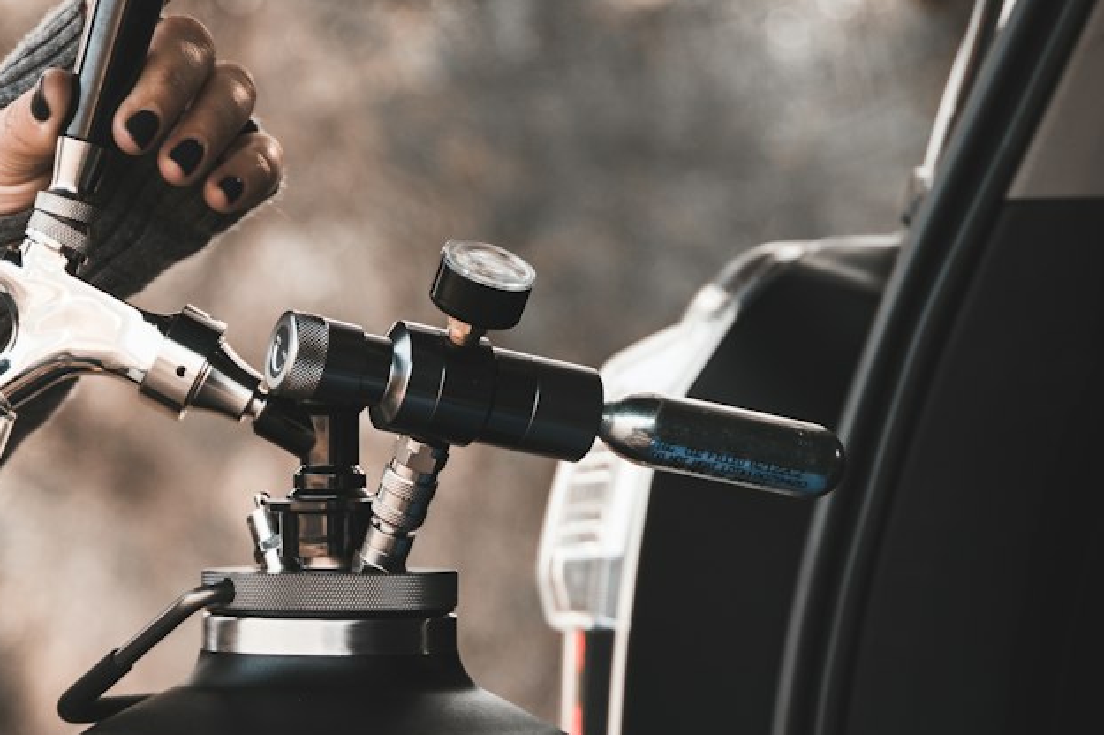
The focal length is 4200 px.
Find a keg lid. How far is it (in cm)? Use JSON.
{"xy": [331, 594], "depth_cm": 123.7}
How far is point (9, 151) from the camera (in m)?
1.431
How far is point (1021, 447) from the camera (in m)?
1.642
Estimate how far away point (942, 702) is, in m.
1.669
